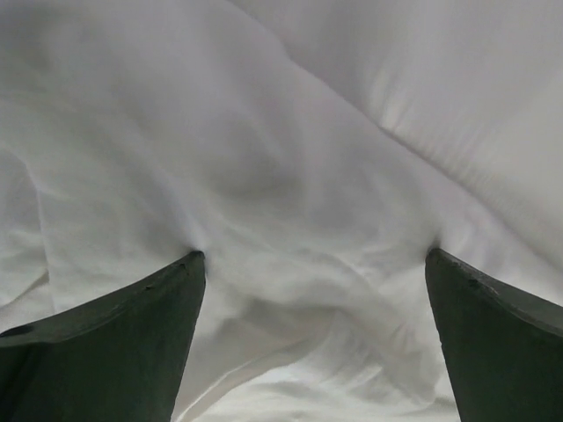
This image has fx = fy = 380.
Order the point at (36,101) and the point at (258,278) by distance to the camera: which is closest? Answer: the point at (36,101)
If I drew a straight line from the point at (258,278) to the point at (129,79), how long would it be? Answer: around 83 millimeters
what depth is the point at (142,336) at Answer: around 100 millimeters
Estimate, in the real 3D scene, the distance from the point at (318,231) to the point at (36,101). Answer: around 96 millimeters
